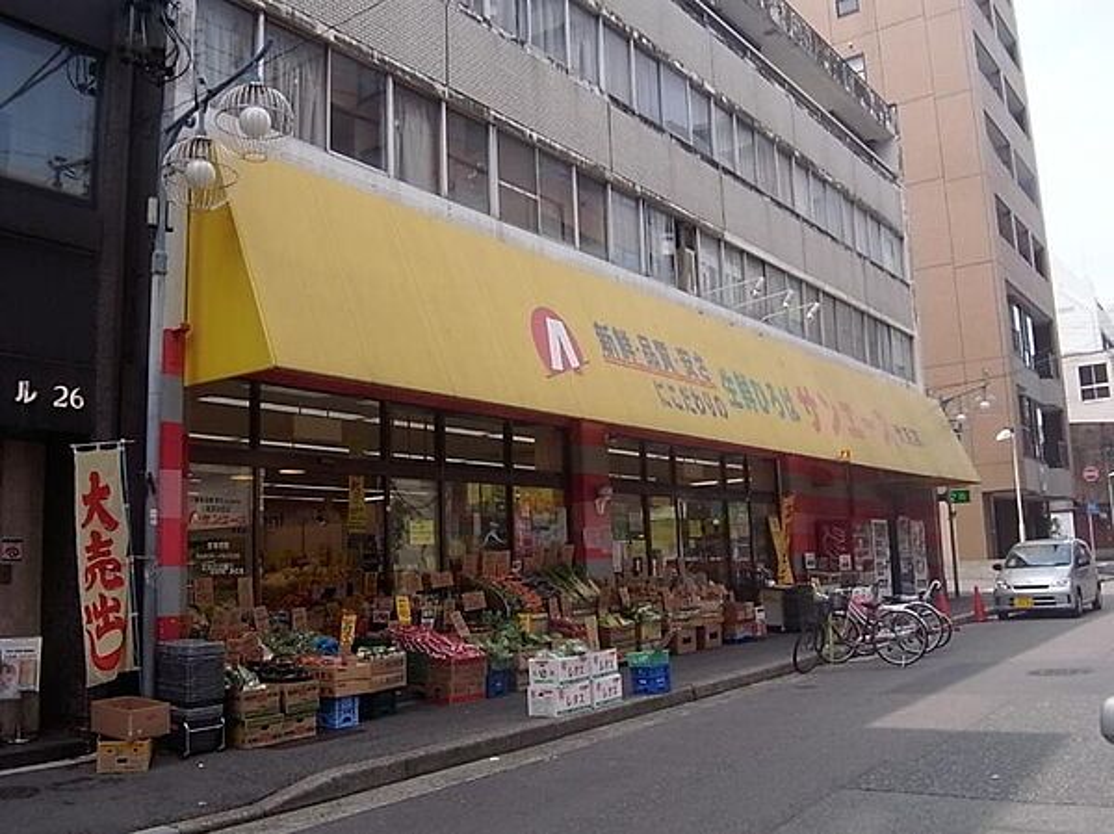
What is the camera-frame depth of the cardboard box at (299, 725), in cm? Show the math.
Edges: (281, 727), (317, 727)
Actual size across the line of sight ≈ 33.3 cm
Size in the image = 317 − 281 = 36 px
Focal length ≈ 1080 px
Distance from the camera = focal length × actual size / size in the image = 1080 × 33.3 / 36 = 999.0 cm
